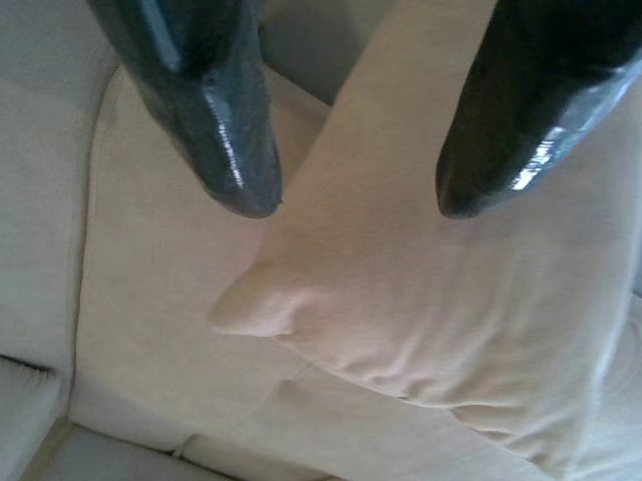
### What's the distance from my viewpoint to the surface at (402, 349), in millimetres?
218 millimetres.

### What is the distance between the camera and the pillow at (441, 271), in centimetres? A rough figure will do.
20 centimetres.

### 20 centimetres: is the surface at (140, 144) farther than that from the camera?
Yes.

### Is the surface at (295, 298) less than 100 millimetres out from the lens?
No.

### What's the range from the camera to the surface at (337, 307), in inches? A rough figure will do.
8 inches.

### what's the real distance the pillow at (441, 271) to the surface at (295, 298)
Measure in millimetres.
76 millimetres.

